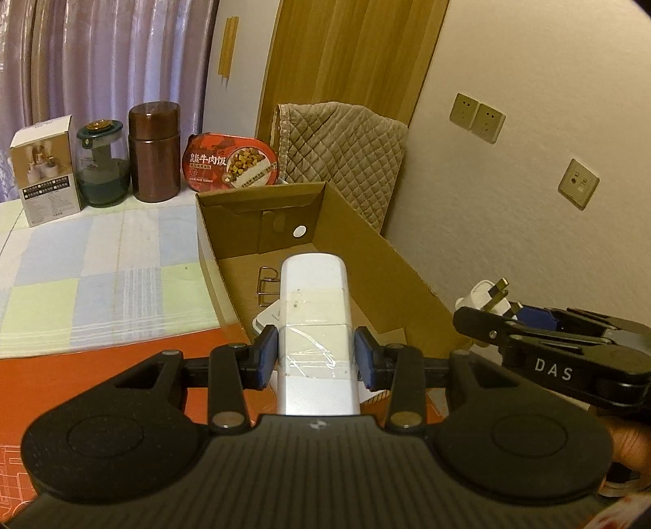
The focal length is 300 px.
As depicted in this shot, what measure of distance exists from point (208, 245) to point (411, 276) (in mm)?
246

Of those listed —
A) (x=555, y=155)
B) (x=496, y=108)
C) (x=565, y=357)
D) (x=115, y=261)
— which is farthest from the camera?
(x=496, y=108)

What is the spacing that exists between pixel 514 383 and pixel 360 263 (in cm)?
39.1

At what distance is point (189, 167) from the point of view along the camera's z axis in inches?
23.69

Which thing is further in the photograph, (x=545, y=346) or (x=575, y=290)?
(x=575, y=290)

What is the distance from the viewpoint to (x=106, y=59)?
2.890 ft

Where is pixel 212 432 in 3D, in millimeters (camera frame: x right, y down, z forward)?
(-24, 39, 57)

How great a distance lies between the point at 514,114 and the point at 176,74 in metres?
1.39

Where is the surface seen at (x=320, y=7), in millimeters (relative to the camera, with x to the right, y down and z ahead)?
(4, -590, 535)

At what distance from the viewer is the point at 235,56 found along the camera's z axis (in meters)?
0.79

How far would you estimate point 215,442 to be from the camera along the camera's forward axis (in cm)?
5.2

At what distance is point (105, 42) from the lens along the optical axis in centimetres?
82.2

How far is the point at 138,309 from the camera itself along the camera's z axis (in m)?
0.38

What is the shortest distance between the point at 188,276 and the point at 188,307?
0.207 feet

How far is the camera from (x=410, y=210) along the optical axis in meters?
0.99

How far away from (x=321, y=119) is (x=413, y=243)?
1.744ft

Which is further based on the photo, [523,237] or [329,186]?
[523,237]

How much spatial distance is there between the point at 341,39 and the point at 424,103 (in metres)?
0.36

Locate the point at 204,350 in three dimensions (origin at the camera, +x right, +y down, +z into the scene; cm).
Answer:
(-14.8, 12.0, 36.5)

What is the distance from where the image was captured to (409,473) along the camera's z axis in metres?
0.04

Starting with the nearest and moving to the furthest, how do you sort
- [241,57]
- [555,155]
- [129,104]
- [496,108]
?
[555,155], [496,108], [241,57], [129,104]

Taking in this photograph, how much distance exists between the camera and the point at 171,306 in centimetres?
40.2

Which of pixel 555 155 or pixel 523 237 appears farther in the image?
pixel 523 237
